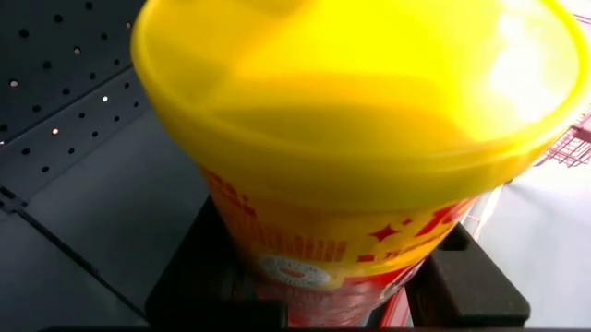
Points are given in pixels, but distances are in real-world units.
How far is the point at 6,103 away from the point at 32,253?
0.387 ft

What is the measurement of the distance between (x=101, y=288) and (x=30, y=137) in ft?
0.441

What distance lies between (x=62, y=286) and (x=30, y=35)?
0.187 meters

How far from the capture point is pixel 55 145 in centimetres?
25.9

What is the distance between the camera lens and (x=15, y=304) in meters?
0.220

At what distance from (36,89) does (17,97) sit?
13mm

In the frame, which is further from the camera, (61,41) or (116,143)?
(116,143)

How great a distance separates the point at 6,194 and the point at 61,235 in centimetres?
5.4

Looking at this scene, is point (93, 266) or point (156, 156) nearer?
point (93, 266)

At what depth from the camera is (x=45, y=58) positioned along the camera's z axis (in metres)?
0.229

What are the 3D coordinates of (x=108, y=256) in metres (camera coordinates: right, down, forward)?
(-0.152, 0.068, 0.243)

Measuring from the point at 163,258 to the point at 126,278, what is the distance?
30mm

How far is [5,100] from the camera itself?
0.721 feet

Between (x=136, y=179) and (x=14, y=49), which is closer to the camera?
(x=14, y=49)

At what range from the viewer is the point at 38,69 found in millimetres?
228

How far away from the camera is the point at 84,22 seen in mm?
241

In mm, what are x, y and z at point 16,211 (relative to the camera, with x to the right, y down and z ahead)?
(-240, 33, 256)

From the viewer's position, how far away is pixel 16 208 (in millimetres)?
254

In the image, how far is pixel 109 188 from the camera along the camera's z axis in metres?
0.276

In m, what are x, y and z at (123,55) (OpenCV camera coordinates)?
(-0.163, -0.110, 0.280)

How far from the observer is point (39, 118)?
24.2 cm
